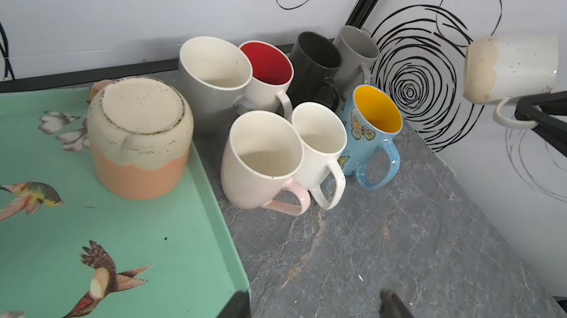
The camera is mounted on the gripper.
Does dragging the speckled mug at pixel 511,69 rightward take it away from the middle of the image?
yes
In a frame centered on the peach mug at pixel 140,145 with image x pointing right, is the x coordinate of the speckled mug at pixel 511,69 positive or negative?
positive
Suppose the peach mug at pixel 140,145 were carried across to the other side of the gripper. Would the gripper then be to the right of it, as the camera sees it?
no
